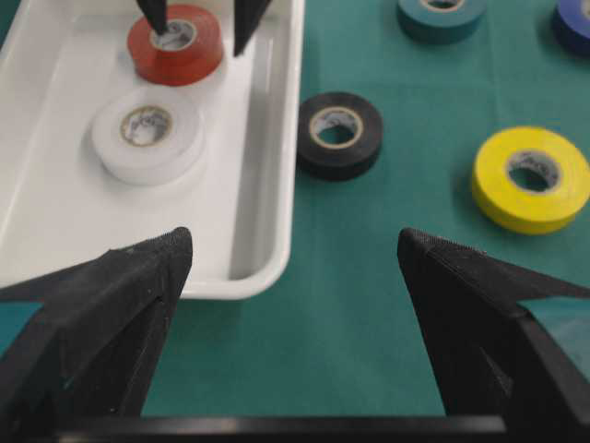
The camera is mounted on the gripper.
Where along the depth axis is the surface at x=171, y=166, counting from the camera in millimeters? about 406 mm
Is the camera more than 670 mm away from the red tape near x=175, y=45? no
How far away does the surface at x=231, y=200 sit from the point where this was shot in millimeters? about 409 mm
between the surface at x=138, y=149 and the surface at x=495, y=29 which is further from camera the surface at x=495, y=29
If I'm looking through this camera, how far away is the surface at x=27, y=261 in millimeters? about 394 mm
For my depth test, please say which of the surface at x=543, y=251 and the surface at x=524, y=341 is the farther object. the surface at x=543, y=251
